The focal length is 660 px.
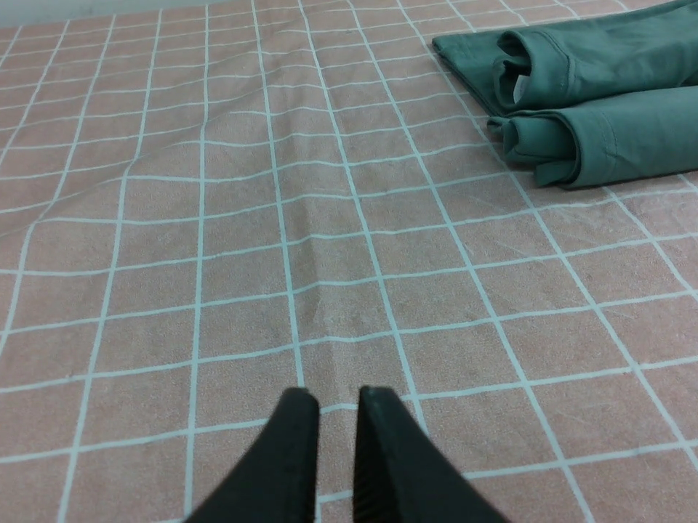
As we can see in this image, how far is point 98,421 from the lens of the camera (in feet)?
0.915

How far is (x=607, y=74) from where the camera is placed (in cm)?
43.2

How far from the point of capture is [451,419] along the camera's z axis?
271mm

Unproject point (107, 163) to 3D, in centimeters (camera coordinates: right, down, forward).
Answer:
(-16.7, -6.8, 45.2)

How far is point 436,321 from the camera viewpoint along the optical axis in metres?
0.315

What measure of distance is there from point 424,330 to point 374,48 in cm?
34.3

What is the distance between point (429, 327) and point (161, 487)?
138mm

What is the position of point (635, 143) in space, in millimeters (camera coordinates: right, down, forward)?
(159, -66, 375)

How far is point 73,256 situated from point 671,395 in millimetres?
306

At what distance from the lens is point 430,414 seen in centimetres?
27.3

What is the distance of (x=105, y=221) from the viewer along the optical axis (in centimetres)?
38.5

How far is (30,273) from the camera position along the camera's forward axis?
0.352 meters

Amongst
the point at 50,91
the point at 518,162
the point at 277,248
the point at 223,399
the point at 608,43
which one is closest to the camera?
the point at 223,399

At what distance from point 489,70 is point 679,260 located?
23.0 cm

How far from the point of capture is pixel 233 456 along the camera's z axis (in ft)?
0.861

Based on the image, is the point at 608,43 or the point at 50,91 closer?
the point at 608,43

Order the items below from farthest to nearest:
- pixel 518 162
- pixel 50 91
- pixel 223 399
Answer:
pixel 50 91 → pixel 518 162 → pixel 223 399

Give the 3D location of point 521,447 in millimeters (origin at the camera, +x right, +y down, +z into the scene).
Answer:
(67, 73, 259)

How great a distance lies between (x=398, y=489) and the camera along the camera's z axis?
0.081 meters

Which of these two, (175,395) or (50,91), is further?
(50,91)

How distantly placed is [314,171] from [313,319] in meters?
0.134

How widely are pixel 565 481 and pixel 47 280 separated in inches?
10.84

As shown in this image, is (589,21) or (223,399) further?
(589,21)
